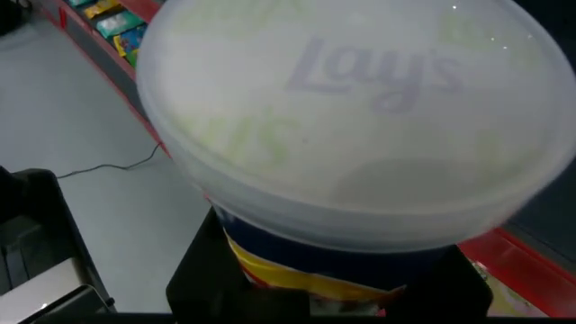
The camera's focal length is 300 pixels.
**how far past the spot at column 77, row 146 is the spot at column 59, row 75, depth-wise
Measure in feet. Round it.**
1

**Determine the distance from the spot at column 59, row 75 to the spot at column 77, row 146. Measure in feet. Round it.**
2

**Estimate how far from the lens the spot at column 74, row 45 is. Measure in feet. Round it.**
7

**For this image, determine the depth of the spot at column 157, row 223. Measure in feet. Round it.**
4

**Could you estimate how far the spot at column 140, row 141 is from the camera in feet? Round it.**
5

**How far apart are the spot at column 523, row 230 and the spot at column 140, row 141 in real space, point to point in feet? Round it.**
5

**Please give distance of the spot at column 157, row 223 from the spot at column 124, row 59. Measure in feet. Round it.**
2

